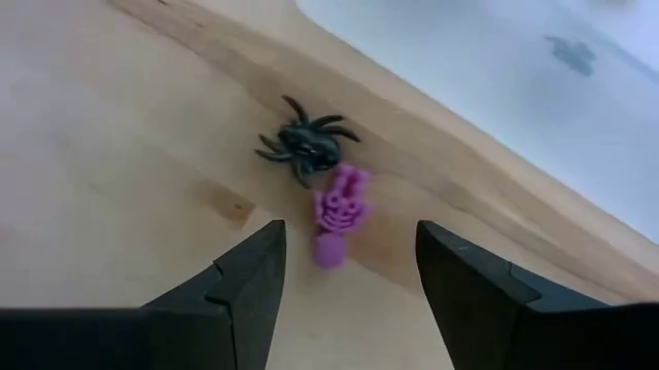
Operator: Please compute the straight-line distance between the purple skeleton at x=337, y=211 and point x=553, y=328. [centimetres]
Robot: 6.9 cm.
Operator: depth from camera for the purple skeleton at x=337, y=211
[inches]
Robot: 4.4 in.
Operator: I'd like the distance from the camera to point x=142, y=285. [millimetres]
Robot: 113 mm.
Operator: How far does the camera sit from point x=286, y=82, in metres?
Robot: 0.122 m.
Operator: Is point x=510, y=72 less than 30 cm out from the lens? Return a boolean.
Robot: True
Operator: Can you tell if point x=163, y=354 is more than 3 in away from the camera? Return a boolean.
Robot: False
